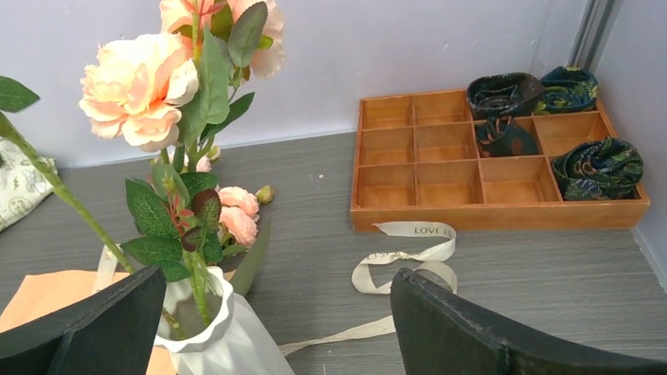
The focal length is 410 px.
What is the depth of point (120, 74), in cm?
21.1
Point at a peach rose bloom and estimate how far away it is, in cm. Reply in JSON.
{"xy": [140, 82], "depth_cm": 21.3}
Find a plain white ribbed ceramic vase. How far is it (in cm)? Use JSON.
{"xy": [229, 362], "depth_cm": 30.3}
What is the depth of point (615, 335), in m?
0.431
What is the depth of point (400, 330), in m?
0.140
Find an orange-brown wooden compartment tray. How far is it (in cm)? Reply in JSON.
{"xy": [424, 175], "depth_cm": 60.3}
